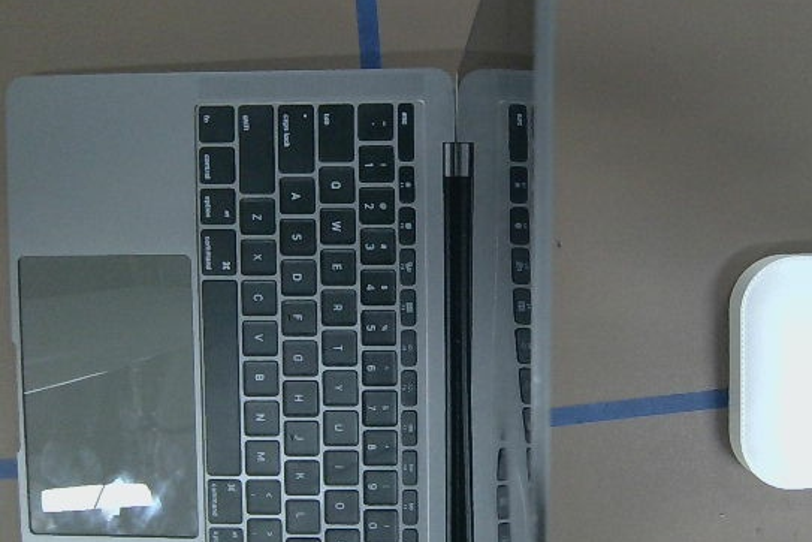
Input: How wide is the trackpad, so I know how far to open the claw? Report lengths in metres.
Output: Just about 0.083 m.
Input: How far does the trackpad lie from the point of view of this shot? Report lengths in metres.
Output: The depth is 0.335 m.
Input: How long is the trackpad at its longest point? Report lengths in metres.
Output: About 0.137 m, I think.
